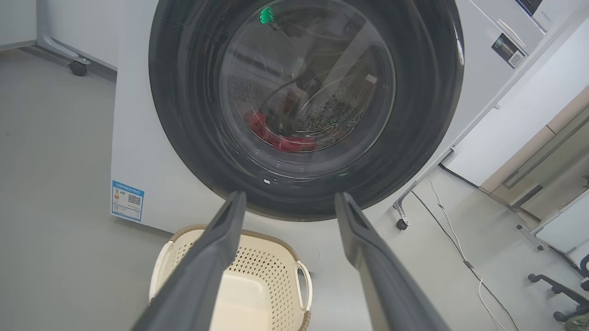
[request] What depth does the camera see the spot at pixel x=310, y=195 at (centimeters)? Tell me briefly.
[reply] 44.5 cm from the camera.
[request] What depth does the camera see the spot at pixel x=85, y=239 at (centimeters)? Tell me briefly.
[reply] 41.6 cm from the camera.
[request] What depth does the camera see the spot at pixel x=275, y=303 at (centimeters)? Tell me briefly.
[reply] 46.2 cm from the camera.
